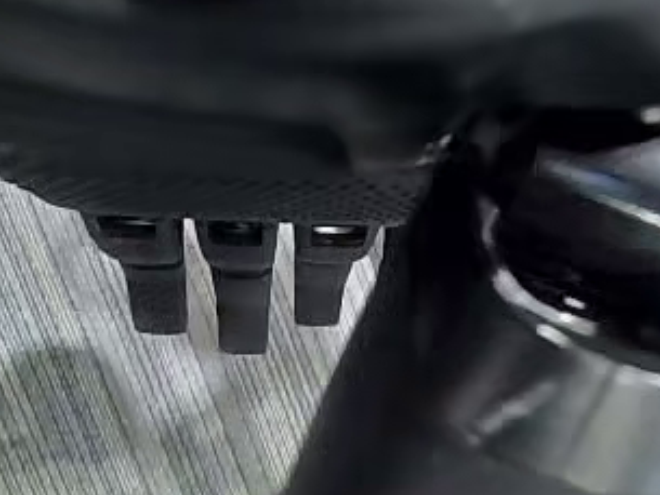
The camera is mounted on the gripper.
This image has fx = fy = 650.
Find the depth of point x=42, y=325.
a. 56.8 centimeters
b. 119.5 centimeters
a
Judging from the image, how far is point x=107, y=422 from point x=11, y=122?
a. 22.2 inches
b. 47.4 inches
a
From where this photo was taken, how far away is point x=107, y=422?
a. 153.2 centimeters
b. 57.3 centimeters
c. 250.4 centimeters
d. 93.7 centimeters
b
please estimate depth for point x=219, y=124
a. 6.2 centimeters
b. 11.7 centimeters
a
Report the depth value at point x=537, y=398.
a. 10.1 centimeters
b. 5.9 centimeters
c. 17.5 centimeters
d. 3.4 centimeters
b
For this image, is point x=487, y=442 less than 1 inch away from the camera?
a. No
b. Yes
a
